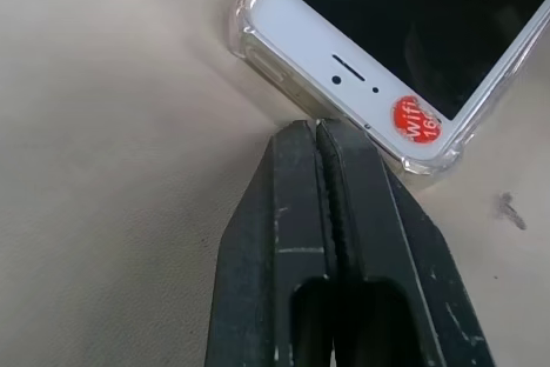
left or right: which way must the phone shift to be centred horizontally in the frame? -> left
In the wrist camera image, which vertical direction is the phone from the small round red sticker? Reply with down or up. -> up
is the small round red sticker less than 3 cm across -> yep
